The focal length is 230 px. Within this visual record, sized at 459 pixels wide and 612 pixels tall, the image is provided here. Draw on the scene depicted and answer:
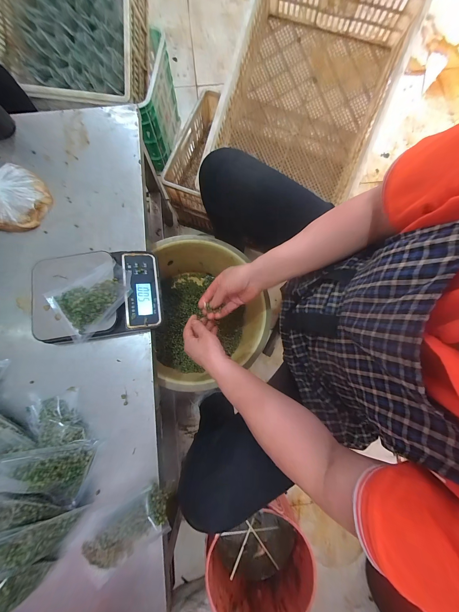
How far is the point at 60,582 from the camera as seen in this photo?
355mm

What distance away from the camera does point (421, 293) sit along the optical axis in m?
0.195

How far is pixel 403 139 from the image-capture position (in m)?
1.134

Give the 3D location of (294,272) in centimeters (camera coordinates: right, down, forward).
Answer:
(11.4, -5.9, 39.6)

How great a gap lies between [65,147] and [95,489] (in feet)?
2.270

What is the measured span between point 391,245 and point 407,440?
0.671 feet

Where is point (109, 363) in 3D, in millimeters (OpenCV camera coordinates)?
(-225, 109, 426)

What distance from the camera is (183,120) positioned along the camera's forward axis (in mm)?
1131

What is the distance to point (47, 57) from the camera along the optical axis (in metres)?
0.745

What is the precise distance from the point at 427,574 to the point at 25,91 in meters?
1.341

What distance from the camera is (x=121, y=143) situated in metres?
0.517

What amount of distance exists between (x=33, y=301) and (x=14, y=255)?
163 mm

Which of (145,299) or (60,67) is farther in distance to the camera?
(60,67)

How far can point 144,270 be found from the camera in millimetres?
432

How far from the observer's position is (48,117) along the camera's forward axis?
524 millimetres

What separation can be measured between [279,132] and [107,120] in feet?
1.865

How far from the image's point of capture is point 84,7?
27.61 inches

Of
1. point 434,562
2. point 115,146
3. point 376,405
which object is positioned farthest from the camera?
point 115,146

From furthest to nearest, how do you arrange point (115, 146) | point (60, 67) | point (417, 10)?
point (60, 67)
point (417, 10)
point (115, 146)

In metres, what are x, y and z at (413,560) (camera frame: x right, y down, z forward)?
(0.146, 0.202, 0.179)

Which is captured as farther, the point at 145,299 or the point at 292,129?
the point at 292,129

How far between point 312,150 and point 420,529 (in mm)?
973

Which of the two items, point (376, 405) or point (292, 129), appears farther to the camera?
point (292, 129)
